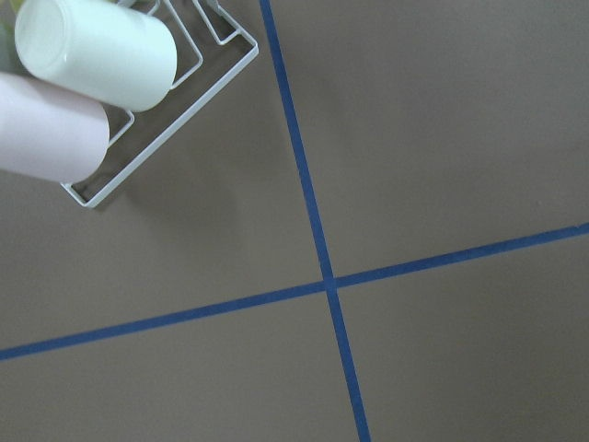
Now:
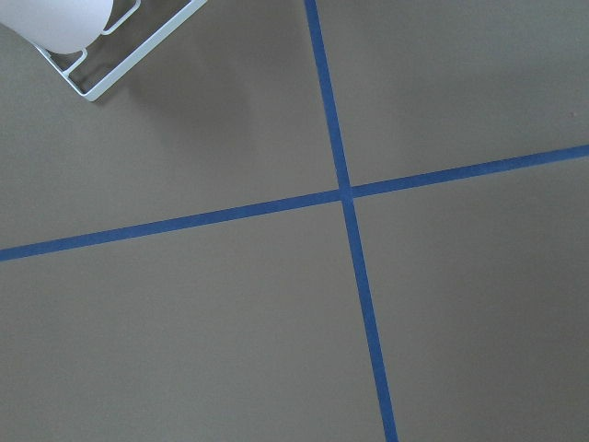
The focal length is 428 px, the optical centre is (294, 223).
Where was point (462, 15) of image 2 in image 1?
[429, 115]
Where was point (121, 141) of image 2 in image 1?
[120, 243]
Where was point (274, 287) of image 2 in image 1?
[266, 377]
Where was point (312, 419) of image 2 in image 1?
out of view
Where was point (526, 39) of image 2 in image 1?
[490, 134]
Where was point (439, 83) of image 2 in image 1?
[411, 178]
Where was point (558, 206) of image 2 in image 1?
[529, 290]
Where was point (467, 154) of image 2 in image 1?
[440, 243]
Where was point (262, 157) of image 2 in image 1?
[251, 253]
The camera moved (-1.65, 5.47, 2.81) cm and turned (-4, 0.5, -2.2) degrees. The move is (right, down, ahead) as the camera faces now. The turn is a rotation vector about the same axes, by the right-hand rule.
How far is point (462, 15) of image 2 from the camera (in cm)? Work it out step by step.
Same point in image 1: (429, 115)
Lens distortion: small
Without the rotation = (429, 115) rotated by (4, -0.5, 2.2) degrees = (432, 88)
Disparity in y = 88 - 15 = 73 px
Pixels from centre = 88 - 223 = -135 px
Depth = (focal length * move down - pixels from centre * move ahead) / disparity = (428 * 5.47 - (-135) * 2.81) / 73 = (2341.16 - (-379.35)) / 73 = 2720.51 / 73 = 37.3 cm
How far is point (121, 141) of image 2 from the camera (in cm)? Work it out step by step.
Same point in image 1: (120, 243)
Lens distortion: small
Without the rotation = (120, 243) rotated by (4, -0.5, 2.2) degrees = (116, 206)
Disparity in y = 206 - 141 = 65 px
Pixels from centre = 206 - 223 = -17 px
Depth = (focal length * move down - pixels from centre * move ahead) / disparity = (428 * 5.47 - (-17) * 2.81) / 65 = (2341.16 - (-47.77)) / 65 = 2388.93 / 65 = 36.8 cm
